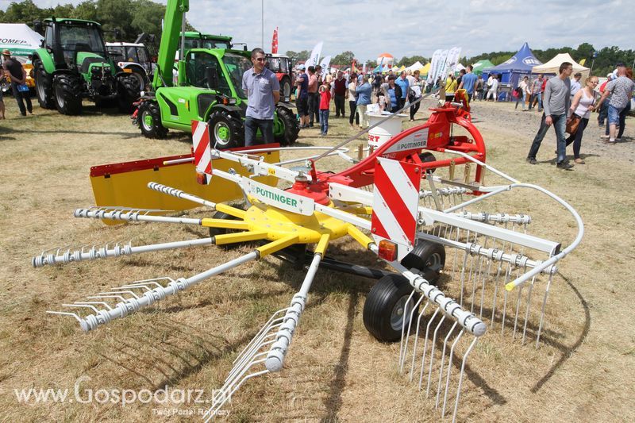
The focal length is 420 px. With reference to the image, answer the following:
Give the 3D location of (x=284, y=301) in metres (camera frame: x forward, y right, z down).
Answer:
(3.31, -0.26, 0.71)

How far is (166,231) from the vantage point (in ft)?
14.9

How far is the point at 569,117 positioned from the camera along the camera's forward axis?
841 cm

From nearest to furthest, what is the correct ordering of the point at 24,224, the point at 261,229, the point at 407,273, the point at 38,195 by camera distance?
the point at 407,273
the point at 261,229
the point at 24,224
the point at 38,195

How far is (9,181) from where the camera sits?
6.24 metres

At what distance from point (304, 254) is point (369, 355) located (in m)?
0.97

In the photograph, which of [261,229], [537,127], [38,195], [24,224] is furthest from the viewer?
[537,127]

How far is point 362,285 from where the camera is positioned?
11.9 feet

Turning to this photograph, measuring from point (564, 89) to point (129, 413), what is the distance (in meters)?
8.28

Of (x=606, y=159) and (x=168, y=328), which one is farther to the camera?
(x=606, y=159)

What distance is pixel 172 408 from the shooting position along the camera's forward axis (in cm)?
229

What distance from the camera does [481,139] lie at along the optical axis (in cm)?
443

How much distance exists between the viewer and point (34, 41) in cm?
2289

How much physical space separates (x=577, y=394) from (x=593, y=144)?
34.2ft

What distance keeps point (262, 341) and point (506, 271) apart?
2.68 meters

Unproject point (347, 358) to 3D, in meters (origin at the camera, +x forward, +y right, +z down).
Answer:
(2.74, 0.19, 0.95)

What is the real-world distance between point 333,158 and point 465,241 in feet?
14.0

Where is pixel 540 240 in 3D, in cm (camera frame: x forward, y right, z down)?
(240, 127, 16)

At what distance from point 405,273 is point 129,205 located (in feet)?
10.2

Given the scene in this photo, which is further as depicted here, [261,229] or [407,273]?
[261,229]

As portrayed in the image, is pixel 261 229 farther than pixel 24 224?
No

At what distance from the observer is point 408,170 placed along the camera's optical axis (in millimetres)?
2406

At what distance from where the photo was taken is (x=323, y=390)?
2.45 m
